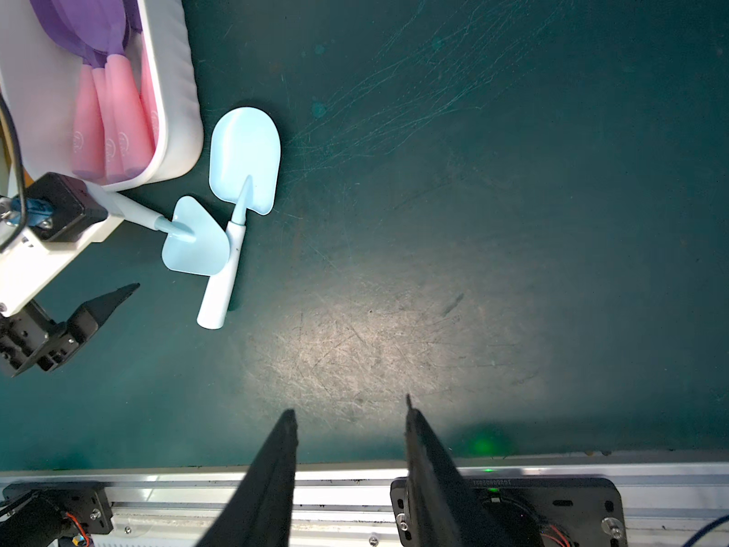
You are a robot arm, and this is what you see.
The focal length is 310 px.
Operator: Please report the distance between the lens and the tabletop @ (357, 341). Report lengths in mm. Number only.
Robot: 305
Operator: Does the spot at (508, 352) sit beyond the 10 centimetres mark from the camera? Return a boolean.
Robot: True
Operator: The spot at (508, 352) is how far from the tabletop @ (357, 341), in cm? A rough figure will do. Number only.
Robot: 13
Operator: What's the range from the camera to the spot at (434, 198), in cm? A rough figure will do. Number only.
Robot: 27
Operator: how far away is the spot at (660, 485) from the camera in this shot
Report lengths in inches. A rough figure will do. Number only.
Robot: 11
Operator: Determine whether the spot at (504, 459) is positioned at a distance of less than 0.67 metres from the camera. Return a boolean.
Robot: True
